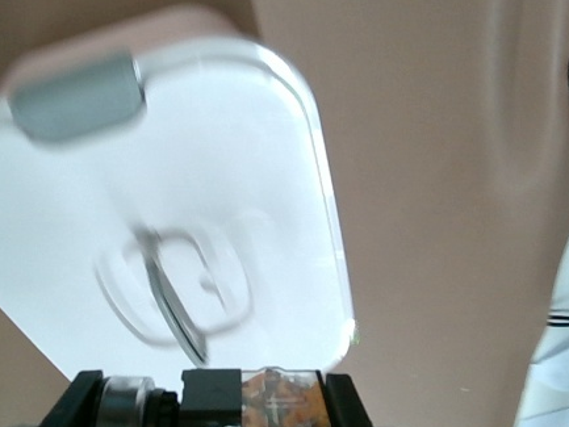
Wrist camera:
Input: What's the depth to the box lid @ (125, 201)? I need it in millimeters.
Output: It's roughly 293 millimeters from the lens.
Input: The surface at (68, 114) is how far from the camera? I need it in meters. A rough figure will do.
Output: It's roughly 0.24 meters from the lens.
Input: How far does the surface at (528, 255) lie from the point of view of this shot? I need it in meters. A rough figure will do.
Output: I'd estimate 0.68 meters.
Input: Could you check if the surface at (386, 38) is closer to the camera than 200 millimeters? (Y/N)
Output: N.
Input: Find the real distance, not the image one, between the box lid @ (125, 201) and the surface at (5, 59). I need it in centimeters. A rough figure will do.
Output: 18 centimeters or so.
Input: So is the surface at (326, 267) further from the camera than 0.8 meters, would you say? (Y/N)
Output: N.
